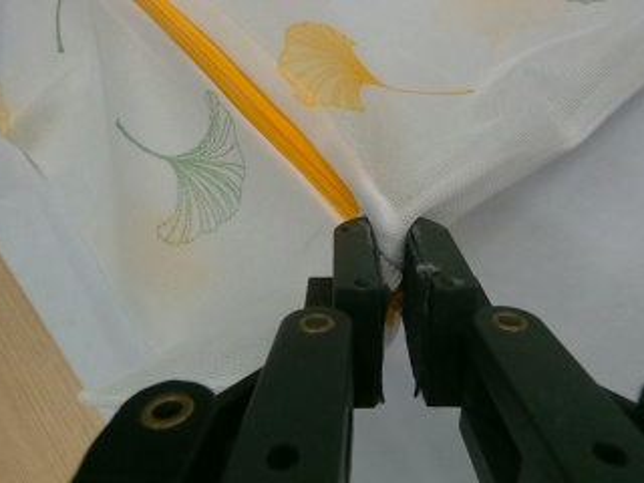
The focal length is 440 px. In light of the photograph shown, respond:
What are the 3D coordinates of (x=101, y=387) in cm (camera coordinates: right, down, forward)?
(-8.3, 5.5, 17.3)

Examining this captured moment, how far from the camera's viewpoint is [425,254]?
0.286 ft

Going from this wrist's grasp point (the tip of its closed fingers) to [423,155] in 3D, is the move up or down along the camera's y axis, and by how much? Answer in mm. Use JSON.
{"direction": "up", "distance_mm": 32}

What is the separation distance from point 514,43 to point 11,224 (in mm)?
233

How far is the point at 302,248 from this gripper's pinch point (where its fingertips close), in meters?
0.058

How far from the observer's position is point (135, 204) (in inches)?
7.62

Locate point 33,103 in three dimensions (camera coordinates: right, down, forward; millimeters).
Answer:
(-146, -70, 235)

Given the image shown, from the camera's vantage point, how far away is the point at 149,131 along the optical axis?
0.200m

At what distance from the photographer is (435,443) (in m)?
0.132

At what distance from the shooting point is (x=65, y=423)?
194 mm

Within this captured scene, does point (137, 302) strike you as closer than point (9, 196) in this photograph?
Yes

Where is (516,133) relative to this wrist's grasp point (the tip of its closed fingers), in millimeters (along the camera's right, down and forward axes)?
(39, -39, 15)

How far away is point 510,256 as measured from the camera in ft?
0.458

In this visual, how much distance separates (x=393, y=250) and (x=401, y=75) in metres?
0.093

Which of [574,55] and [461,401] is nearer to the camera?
[461,401]

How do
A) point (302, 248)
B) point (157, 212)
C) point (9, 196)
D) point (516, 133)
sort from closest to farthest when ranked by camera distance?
point (516, 133), point (302, 248), point (157, 212), point (9, 196)

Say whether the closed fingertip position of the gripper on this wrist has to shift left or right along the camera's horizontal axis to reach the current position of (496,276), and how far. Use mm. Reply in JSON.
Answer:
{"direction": "right", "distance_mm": 38}

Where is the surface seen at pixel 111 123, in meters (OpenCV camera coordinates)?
(-0.097, -0.055, 0.212)

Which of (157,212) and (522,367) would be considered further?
(157,212)

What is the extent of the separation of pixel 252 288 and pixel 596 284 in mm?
117

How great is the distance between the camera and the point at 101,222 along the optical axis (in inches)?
7.78

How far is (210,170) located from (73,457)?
13.2 cm

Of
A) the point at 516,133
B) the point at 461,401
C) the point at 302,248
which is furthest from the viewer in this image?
the point at 302,248

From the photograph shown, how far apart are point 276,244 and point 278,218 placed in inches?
0.40

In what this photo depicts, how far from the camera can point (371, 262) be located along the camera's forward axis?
8.6 centimetres

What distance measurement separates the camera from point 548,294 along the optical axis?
0.435ft

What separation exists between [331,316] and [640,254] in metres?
0.112
